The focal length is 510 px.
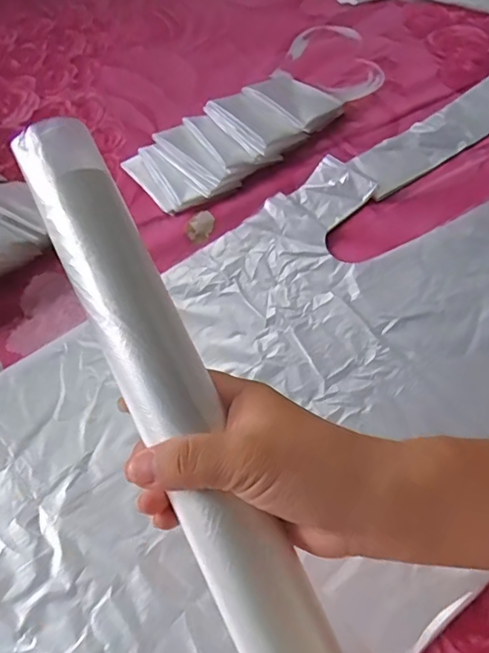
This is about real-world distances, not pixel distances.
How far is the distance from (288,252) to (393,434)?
164 mm

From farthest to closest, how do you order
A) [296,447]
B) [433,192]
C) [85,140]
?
[433,192] > [85,140] > [296,447]

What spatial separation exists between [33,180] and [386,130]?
0.35 m

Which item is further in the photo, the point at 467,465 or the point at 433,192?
the point at 433,192

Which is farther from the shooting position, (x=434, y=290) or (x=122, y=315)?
(x=434, y=290)

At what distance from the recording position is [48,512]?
32.3cm

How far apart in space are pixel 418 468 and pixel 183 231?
0.942ft

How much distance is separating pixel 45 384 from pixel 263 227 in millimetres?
211

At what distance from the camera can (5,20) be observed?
598mm

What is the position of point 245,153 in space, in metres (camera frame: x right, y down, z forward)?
(0.001, -0.156, 0.456)

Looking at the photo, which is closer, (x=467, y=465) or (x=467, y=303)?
(x=467, y=465)

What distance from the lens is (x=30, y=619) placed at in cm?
29.4

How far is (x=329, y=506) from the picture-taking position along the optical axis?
0.661ft

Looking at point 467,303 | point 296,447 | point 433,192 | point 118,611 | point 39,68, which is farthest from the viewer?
point 39,68

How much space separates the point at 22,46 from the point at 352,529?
616 millimetres

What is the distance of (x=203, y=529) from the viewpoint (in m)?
0.22

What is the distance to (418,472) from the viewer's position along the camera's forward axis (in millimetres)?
208

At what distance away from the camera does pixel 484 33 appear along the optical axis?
1.743 ft

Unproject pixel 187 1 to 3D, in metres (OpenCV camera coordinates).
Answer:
(-0.067, -0.384, 0.599)

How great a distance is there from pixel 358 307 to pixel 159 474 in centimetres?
23.0

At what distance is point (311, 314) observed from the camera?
385mm

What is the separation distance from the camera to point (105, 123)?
505 mm

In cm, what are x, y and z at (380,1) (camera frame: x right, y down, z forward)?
(15.3, -36.4, 56.8)
